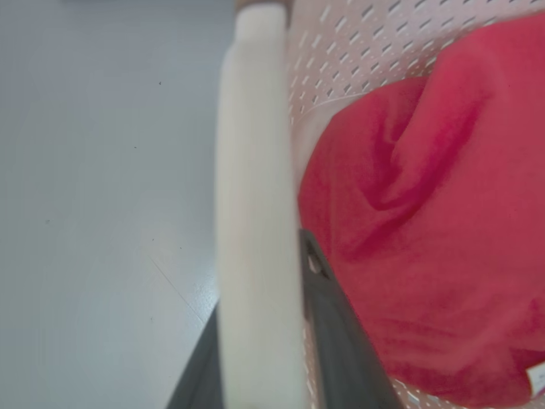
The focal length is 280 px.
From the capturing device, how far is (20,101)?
0.236 m

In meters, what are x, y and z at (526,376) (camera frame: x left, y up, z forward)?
(-0.150, -0.102, 0.147)

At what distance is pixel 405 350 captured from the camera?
0.157m

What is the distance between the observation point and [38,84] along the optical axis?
23.7 cm

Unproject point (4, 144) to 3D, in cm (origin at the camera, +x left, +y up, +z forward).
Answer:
(22.2, 5.0, 23.5)

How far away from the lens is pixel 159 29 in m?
0.239

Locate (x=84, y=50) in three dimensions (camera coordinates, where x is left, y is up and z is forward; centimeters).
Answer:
(15.6, 12.8, 23.8)

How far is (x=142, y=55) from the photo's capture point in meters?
0.239

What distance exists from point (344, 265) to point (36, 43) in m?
0.301

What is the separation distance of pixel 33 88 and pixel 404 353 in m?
0.341

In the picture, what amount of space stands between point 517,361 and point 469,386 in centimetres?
3.3

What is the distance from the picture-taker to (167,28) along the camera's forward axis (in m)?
0.238

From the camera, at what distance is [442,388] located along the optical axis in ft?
0.505

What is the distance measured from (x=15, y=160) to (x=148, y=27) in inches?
6.14

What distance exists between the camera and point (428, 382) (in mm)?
156

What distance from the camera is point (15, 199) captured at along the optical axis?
9.23 inches

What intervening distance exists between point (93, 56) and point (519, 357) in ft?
1.230
